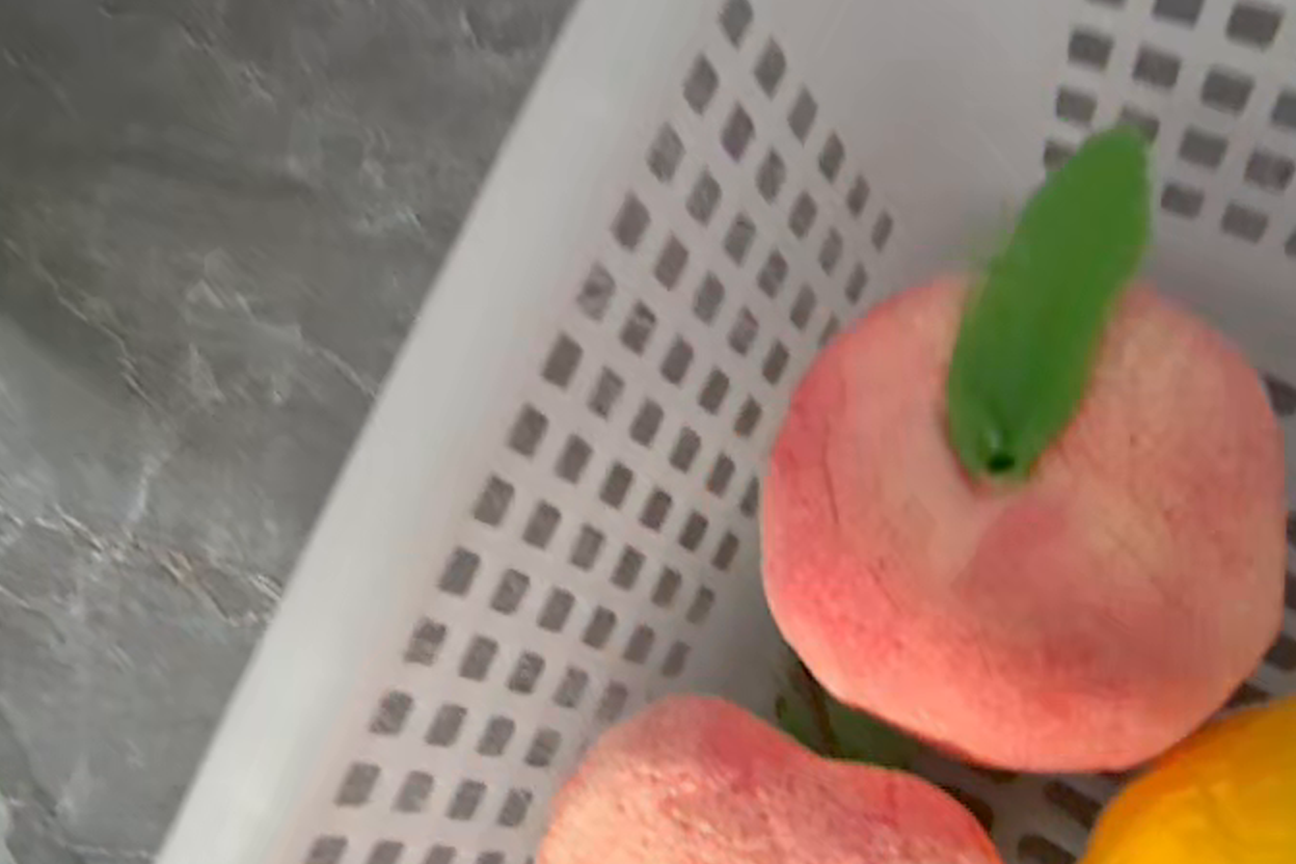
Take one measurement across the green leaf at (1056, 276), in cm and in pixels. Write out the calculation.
Actual span: about 4.9 cm
Opposite edges: (971, 471), (1122, 127)
Apparent span = sqrt((1122 - 971)^2 + (471 - 127)^2) = 376 px
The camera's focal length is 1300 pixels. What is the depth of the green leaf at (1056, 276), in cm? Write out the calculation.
Distance = focal length * actual span / apparent span = 1300 * 4.9 / 376 = 16.9 cm
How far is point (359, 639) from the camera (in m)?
0.171
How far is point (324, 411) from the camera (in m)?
0.298
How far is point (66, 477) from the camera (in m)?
0.319
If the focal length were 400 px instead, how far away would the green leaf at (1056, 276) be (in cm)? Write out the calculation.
Distance = focal length * actual span / apparent span = 400 * 4.9 / 376 = 5.2 cm
